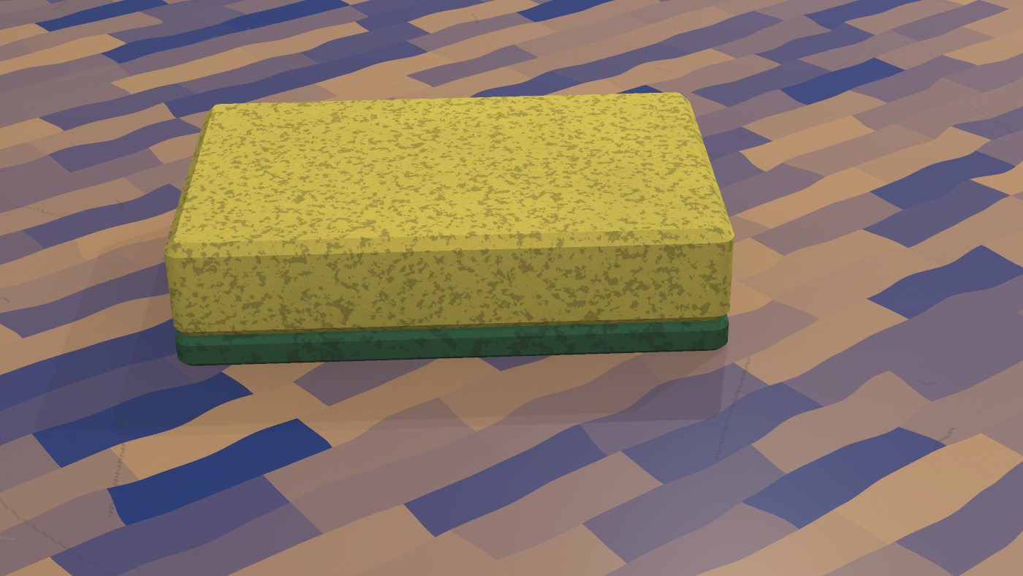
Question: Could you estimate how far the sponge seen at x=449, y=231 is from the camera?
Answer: Approx. 30.2 cm.

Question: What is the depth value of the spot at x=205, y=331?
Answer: Approx. 30.6 cm.

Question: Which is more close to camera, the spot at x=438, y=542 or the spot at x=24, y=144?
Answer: The spot at x=438, y=542.

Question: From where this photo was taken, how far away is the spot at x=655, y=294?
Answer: Approx. 30.6 cm.

